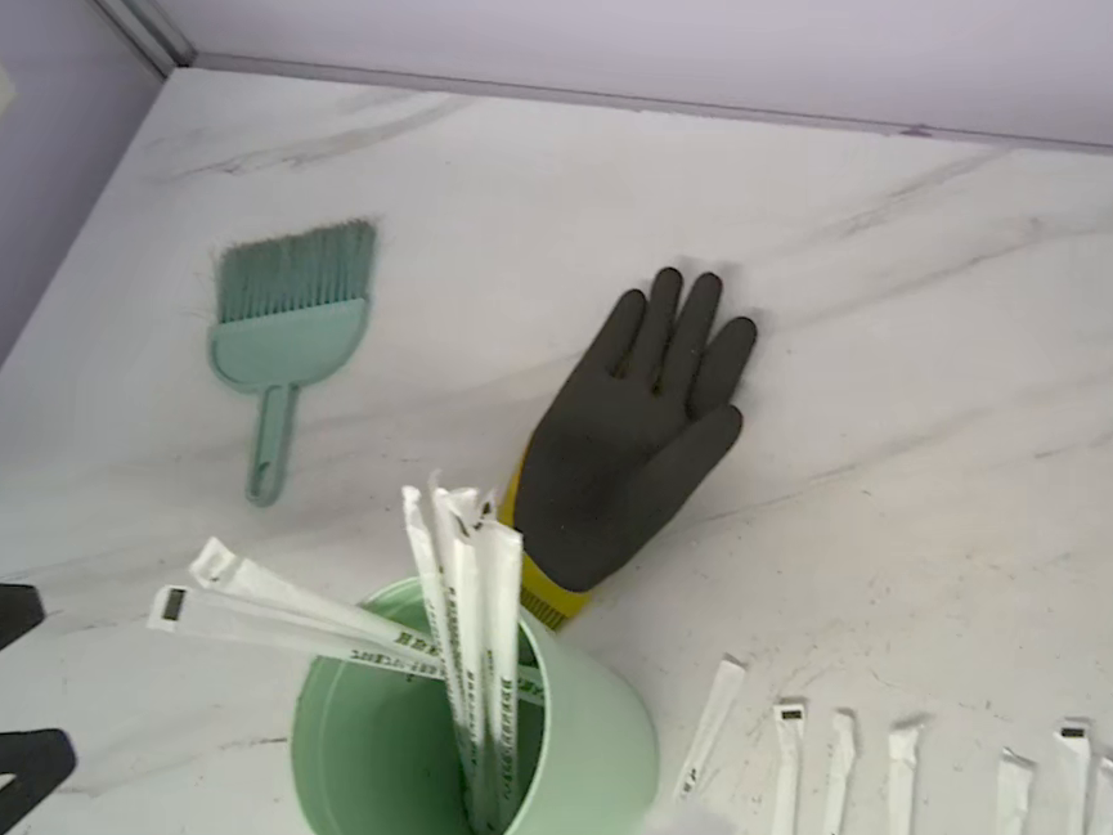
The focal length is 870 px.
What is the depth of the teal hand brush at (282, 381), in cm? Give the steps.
Physical size ≈ 18.9 cm
Edges: (271, 503), (297, 234)
Apparent size = √((297 − 271)² + (503 − 234)²) = 270 px
Depth = focal length × physical size ÷ apparent size = 870 × 18.9 ÷ 270 = 60.9 cm
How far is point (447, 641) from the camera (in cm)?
33.6
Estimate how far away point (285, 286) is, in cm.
61.0
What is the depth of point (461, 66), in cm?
66.6
